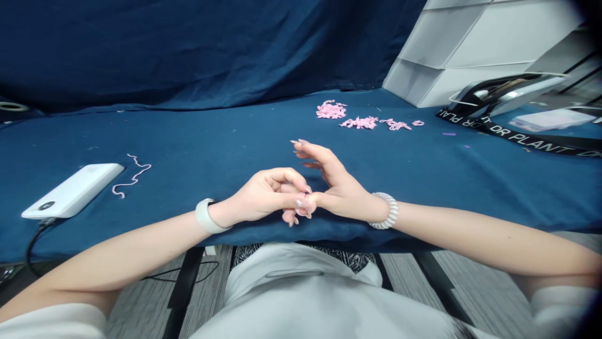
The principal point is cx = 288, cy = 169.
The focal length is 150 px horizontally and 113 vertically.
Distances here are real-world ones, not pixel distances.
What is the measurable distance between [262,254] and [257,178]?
0.292 meters

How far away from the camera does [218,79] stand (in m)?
0.520

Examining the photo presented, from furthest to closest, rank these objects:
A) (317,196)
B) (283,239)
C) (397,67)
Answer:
1. (397,67)
2. (283,239)
3. (317,196)

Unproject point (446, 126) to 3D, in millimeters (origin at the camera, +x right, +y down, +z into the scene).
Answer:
(421, -153, 396)

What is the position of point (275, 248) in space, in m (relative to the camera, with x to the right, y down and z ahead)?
(-0.031, 0.241, 0.337)

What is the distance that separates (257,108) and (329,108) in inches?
10.81

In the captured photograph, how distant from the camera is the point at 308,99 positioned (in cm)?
60.5

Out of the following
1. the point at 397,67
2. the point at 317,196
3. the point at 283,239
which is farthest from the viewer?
the point at 397,67

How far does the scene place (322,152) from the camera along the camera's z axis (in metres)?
0.153

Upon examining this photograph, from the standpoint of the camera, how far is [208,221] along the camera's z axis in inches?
6.93

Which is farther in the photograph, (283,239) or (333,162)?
(283,239)

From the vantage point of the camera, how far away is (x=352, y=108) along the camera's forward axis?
49.9 cm

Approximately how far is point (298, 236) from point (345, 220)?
0.077 metres

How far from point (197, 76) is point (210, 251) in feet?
3.466

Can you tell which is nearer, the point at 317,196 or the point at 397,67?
the point at 317,196

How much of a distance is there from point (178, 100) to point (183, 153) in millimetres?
403

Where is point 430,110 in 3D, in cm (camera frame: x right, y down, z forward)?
(44.4, -24.2, 46.4)

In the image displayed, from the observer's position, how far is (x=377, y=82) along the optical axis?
590 mm

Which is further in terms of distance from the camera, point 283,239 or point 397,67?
point 397,67

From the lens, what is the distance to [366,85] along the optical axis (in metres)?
0.597

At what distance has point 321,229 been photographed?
217 mm

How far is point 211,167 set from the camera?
1.074 ft

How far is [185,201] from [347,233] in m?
0.274
